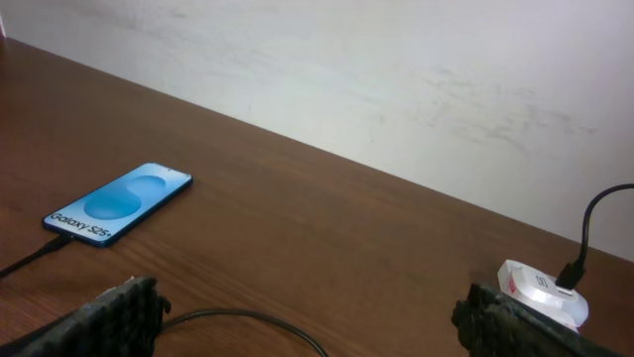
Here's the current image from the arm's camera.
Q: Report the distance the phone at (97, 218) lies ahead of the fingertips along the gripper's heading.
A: 214 millimetres.
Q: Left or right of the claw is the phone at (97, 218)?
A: Left.
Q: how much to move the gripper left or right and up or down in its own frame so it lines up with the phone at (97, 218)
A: 230 millimetres left, 108 millimetres down.
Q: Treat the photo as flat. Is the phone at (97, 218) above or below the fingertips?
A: Above.
